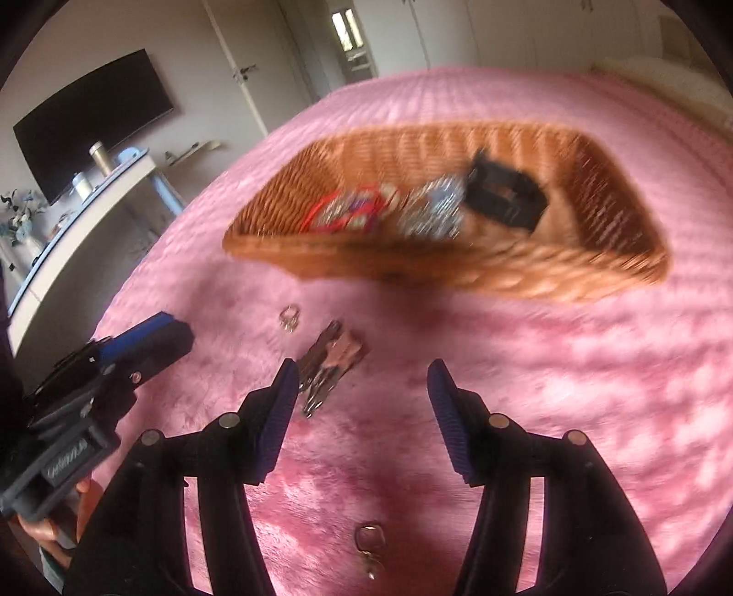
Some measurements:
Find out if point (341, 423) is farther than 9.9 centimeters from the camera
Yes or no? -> yes
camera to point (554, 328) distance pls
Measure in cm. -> 13.9 centimeters
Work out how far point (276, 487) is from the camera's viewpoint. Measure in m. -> 0.122 meters
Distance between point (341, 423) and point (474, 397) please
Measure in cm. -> 8.0 centimeters
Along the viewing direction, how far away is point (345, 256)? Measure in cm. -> 13.9 centimeters
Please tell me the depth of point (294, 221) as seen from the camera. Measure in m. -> 0.239 meters
